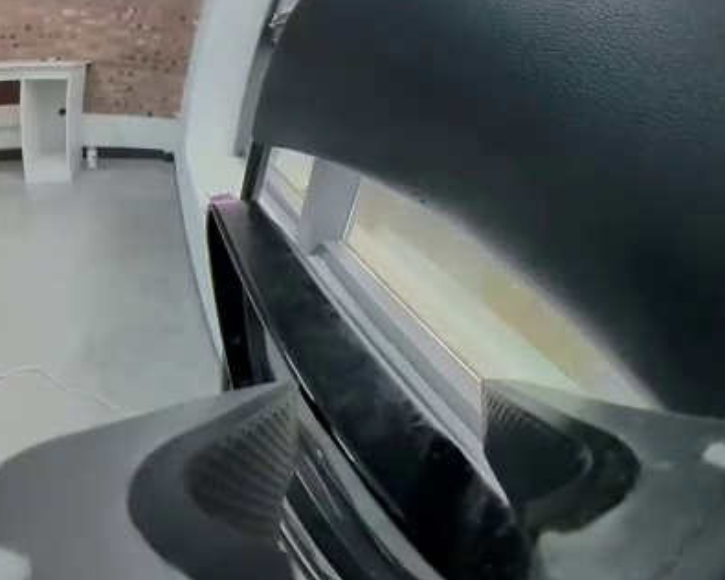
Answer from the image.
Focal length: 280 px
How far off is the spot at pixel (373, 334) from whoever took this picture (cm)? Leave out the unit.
64.0
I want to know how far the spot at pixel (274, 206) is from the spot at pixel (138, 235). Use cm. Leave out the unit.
77.3
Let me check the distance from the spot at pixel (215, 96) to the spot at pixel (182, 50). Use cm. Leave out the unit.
112.5
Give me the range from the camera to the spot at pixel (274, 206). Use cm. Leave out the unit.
97.6
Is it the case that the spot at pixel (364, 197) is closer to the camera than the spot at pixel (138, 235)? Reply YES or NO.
YES
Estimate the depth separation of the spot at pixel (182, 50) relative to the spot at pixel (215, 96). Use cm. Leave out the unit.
37.3
